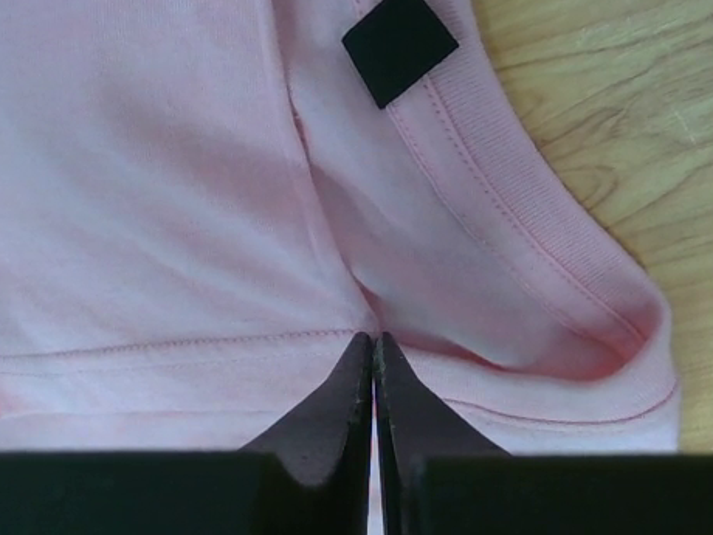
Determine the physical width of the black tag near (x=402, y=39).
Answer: 0.019 m.
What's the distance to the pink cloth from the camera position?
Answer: 0.141 m.
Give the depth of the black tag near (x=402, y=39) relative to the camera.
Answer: 0.116 m.
